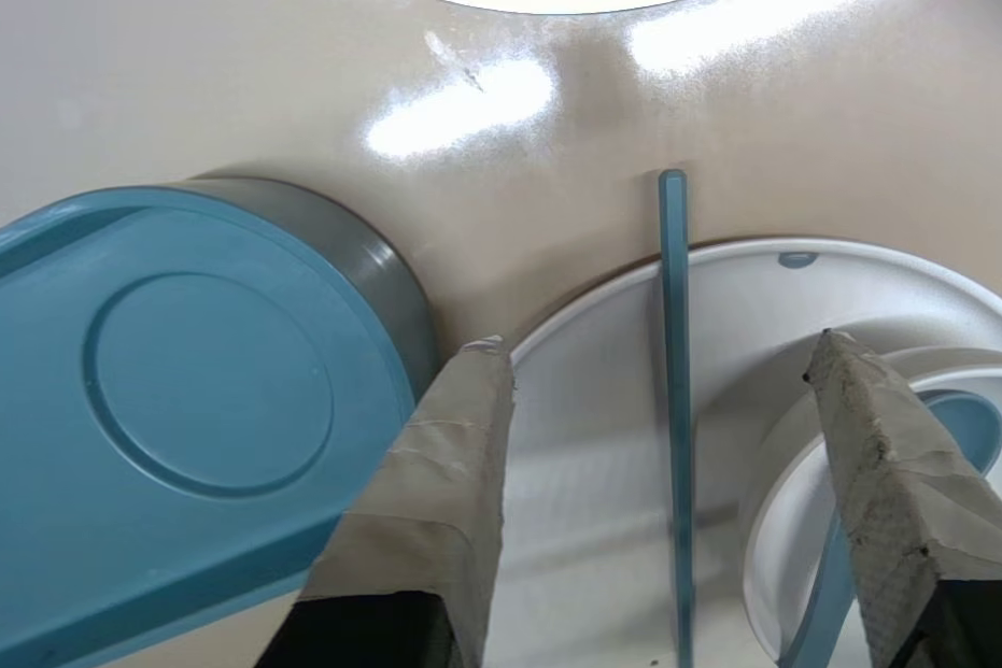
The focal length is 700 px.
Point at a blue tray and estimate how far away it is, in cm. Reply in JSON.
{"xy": [175, 351], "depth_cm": 20.8}
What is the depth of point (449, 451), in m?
0.11
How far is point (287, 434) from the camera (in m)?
0.22
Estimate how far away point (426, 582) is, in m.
0.08
